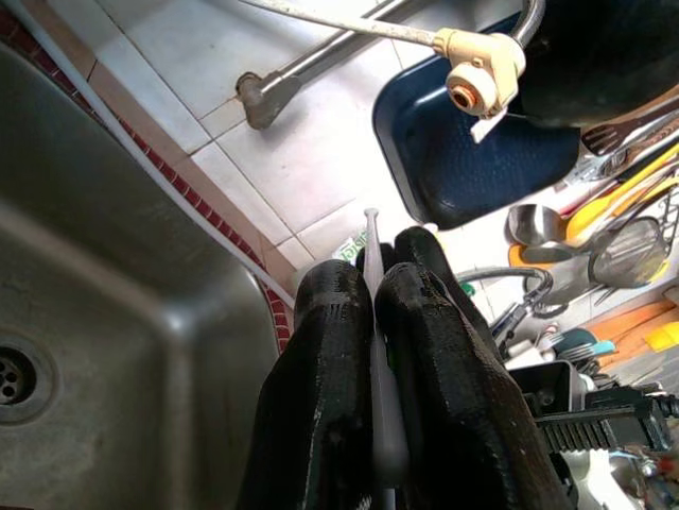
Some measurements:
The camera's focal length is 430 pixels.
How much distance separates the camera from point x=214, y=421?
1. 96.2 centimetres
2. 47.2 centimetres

2

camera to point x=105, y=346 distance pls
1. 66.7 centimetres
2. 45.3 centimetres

2

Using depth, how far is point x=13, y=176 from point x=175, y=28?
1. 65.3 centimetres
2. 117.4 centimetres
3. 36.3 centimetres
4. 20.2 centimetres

4

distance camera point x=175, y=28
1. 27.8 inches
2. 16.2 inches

2

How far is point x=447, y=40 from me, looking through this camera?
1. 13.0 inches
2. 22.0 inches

1

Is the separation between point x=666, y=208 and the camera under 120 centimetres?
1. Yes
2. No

1

